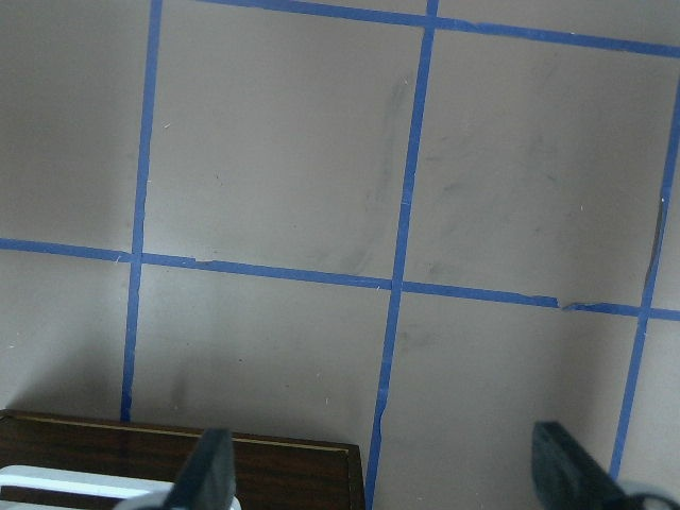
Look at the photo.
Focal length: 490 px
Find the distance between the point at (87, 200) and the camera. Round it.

18in

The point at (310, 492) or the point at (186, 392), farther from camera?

the point at (186, 392)

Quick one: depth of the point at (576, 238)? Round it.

18in

